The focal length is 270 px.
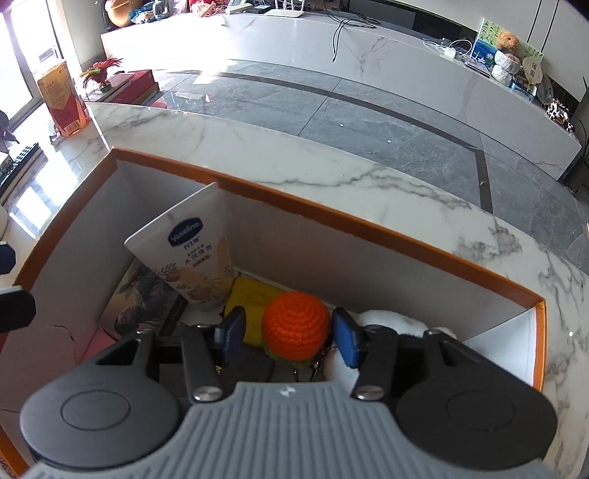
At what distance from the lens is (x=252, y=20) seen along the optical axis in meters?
1.106

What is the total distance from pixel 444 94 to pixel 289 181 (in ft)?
4.264

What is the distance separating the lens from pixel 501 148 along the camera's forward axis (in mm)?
1068

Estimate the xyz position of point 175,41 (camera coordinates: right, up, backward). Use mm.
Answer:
(-763, 1373, -1318)

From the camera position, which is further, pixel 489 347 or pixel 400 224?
pixel 400 224

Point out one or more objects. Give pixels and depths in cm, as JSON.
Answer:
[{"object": "crocheted orange ball", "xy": [296, 324], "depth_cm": 14.9}, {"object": "orange-rimmed box", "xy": [331, 217], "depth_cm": 13.0}]

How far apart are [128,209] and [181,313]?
94 millimetres

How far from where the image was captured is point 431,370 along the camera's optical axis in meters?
0.063

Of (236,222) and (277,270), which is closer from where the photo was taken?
(236,222)

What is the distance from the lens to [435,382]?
0.057 meters

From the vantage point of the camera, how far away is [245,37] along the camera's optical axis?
47.87 inches

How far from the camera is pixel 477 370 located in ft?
0.187

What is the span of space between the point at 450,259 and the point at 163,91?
102.5 centimetres

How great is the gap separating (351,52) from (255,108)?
0.593 m

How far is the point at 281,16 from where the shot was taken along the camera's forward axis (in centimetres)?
105.3

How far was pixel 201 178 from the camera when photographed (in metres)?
0.144

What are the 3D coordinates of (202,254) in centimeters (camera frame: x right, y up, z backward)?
(-5.3, -0.3, -16.1)

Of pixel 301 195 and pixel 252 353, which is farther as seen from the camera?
pixel 301 195
